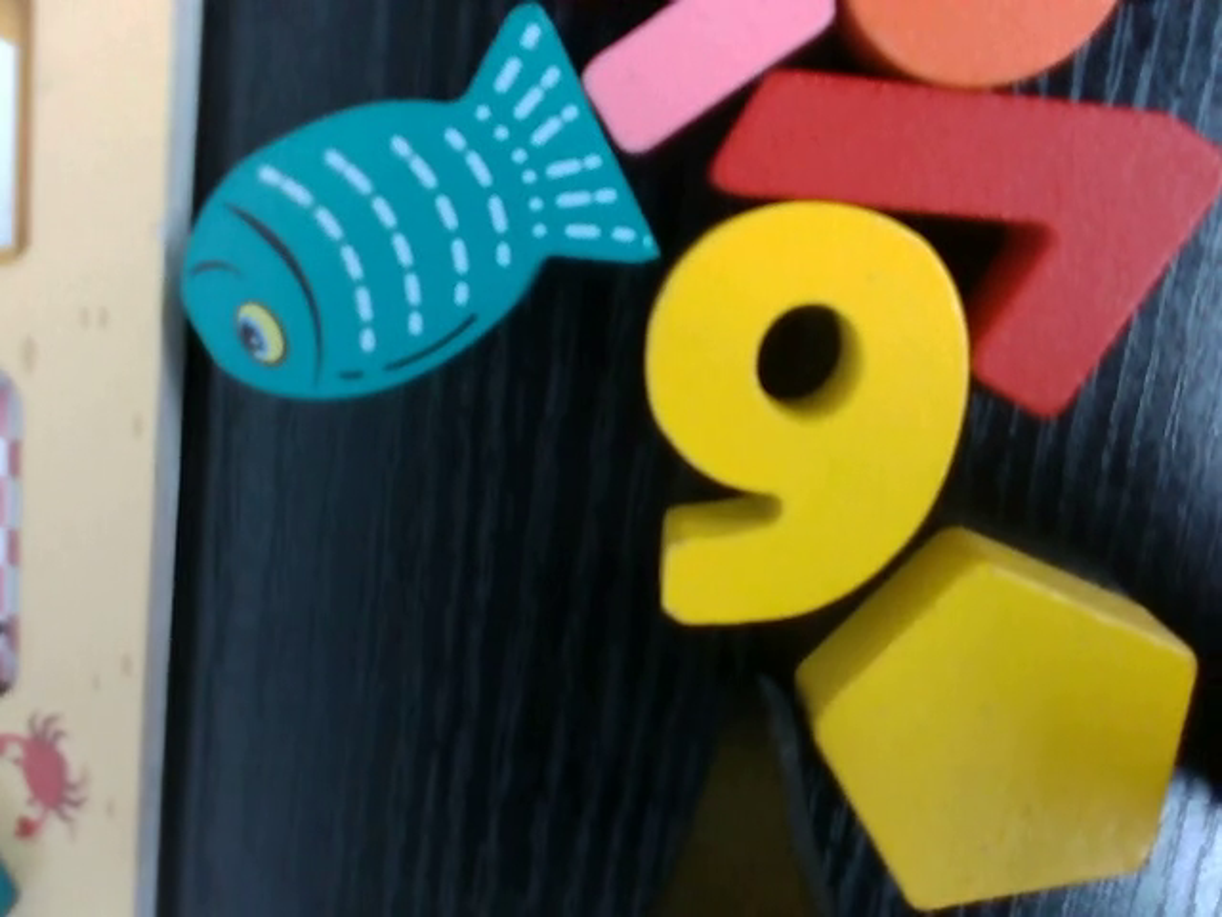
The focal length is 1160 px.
Width-wise, the teal fish comes in at 2.2 cm.
The object referred to as the teal fish is roughly 3.9 cm long.
The camera is separated from the yellow pentagon by 10.7 cm.
